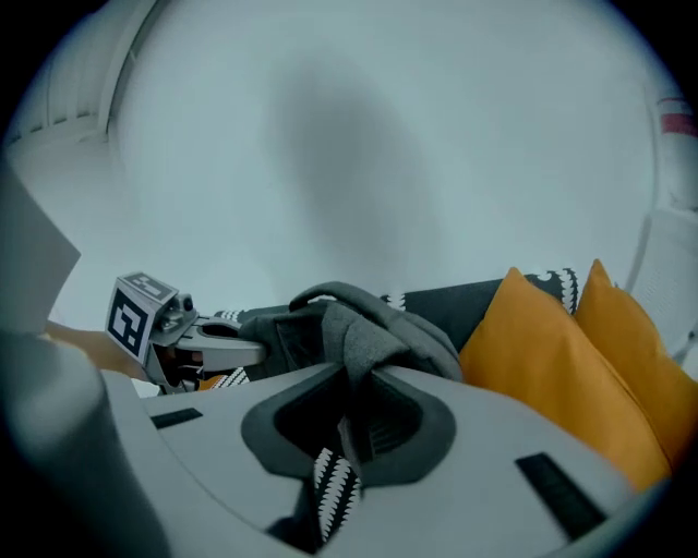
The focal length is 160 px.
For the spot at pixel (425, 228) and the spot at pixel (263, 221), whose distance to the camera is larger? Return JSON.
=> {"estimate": "spot at pixel (263, 221)"}
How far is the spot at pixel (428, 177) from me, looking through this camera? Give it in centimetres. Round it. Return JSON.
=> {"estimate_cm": 26}
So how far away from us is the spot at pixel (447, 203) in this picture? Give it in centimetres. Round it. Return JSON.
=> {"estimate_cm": 28}
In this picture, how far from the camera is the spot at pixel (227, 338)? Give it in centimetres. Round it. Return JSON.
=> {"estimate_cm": 15}
